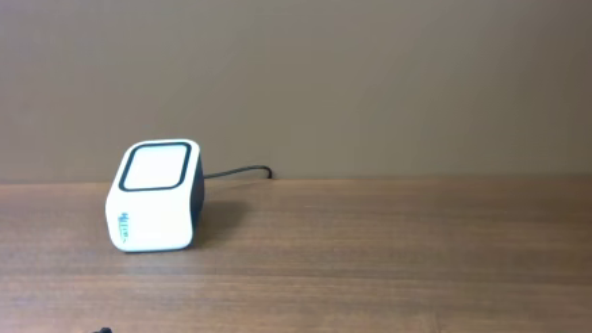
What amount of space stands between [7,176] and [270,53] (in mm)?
458

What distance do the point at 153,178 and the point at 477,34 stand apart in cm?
42.2

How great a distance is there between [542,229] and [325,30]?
1.146 ft

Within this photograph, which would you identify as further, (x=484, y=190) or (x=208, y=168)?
(x=208, y=168)

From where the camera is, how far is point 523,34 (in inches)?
20.79

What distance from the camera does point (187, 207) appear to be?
470mm

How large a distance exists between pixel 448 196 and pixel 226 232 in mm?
282

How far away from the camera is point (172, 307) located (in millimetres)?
394

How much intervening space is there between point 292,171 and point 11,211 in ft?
1.25

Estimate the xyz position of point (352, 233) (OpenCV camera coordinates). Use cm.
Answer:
(6.4, 7.6, 48.8)

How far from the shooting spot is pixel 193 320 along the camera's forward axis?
14.87 inches

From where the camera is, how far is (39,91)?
2.096 feet

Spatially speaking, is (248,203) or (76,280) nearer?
(76,280)

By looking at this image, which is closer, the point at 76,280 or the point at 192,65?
the point at 76,280

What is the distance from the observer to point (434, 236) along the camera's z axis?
469 millimetres

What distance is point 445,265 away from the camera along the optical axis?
1.367 feet

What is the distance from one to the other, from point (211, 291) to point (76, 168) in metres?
0.39

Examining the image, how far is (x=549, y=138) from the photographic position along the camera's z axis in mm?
575

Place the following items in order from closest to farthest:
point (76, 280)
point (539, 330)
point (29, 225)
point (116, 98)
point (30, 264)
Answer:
point (539, 330) < point (76, 280) < point (30, 264) < point (29, 225) < point (116, 98)

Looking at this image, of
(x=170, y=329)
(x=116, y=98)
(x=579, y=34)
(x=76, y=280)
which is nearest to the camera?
(x=170, y=329)

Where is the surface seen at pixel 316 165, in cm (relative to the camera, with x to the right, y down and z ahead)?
(3.2, 0.0, 63.3)

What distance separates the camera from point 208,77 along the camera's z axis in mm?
601

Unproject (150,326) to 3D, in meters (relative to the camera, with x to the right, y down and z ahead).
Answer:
(-0.122, 0.136, 0.374)
